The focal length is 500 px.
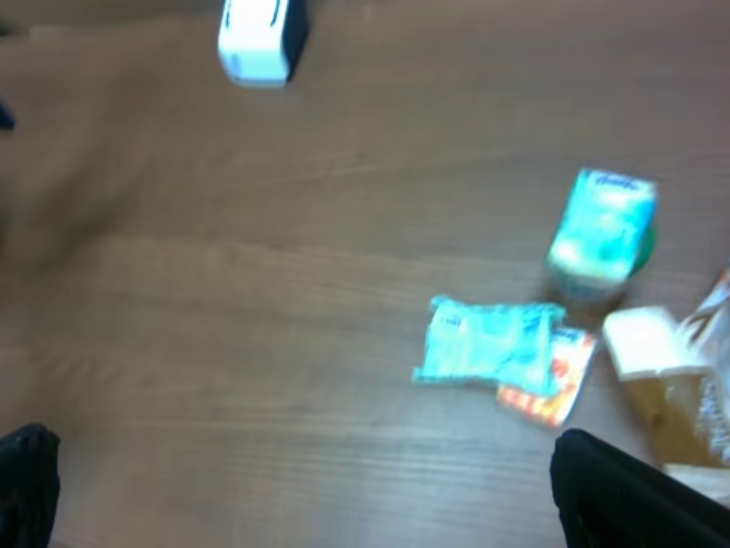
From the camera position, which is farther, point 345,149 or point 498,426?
point 345,149

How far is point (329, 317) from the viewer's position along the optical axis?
497 mm

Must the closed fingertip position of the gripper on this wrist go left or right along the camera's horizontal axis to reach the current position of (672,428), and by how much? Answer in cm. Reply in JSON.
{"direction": "right", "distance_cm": 21.7}

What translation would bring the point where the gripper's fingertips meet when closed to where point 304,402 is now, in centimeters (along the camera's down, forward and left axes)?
(8.9, 37.7, 4.9)

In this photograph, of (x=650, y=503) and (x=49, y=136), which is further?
(x=49, y=136)

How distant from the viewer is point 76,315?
575 millimetres

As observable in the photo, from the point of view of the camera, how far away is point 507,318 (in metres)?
0.41

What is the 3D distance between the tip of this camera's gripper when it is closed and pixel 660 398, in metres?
0.34

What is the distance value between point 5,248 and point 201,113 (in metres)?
0.34

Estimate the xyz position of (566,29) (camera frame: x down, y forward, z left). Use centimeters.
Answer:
(-26.5, 55.3, -21.6)

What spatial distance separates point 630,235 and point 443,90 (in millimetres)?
294

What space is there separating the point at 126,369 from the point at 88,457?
100 millimetres

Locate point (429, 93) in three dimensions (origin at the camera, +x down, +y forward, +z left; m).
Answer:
(-0.204, 0.566, -0.071)

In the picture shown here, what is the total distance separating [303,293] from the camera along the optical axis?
1.687 feet

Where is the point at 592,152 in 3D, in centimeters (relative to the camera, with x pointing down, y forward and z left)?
(-11.6, 49.5, -21.7)

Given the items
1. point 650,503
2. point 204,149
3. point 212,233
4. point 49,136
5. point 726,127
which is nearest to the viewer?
point 650,503

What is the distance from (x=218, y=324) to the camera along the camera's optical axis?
0.52 m

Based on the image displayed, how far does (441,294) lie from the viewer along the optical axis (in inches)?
18.89

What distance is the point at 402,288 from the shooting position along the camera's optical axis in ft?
1.61

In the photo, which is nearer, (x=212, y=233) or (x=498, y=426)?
(x=498, y=426)

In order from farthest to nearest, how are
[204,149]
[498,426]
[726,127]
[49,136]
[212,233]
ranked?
[49,136], [204,149], [212,233], [726,127], [498,426]

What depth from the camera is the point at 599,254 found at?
0.35 meters

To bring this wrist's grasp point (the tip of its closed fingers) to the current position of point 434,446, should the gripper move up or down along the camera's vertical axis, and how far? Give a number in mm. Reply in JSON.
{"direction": "down", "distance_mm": 114}

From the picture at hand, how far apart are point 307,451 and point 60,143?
1.949 feet

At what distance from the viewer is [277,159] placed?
585 mm

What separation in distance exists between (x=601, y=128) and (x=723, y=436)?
296 millimetres

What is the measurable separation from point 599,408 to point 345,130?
0.38m
